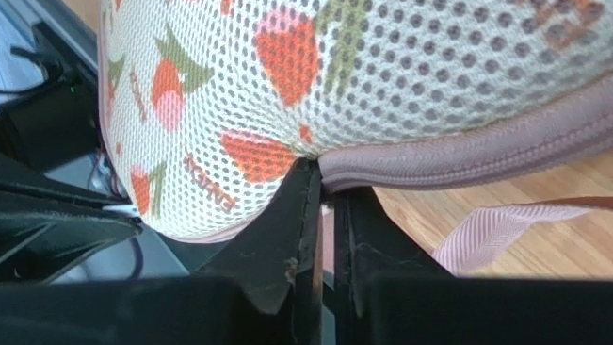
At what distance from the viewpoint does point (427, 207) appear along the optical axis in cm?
23.1

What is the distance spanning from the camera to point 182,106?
18.4 centimetres

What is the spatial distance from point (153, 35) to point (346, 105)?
0.10 metres

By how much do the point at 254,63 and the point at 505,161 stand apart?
68 mm

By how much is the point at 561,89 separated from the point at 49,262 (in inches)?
10.16

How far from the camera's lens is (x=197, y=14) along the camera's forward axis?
16.9 centimetres

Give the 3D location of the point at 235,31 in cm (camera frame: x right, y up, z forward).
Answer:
(-1.8, 3.6, 15.1)

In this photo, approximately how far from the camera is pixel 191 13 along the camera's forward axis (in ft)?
0.56

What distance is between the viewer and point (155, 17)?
19.6cm

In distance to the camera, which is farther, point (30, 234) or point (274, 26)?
point (30, 234)

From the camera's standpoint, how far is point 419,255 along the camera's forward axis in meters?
0.09

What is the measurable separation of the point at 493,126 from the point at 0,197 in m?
0.22

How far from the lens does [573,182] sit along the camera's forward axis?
0.17 meters

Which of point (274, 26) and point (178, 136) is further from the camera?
point (178, 136)

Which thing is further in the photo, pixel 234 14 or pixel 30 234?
pixel 30 234

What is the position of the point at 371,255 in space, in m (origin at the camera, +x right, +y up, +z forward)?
(0.009, -0.012, 0.087)

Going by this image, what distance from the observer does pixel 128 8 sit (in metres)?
0.22

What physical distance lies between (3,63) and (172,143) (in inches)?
24.54

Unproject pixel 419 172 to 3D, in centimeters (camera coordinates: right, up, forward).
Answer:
(2.1, 0.0, 11.4)

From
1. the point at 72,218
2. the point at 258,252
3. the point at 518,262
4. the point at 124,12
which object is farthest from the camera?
the point at 72,218

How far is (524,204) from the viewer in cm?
18.8

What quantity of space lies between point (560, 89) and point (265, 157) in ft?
0.26

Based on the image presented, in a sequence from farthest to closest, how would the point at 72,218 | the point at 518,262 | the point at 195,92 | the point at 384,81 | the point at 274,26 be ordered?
the point at 72,218 → the point at 518,262 → the point at 195,92 → the point at 274,26 → the point at 384,81
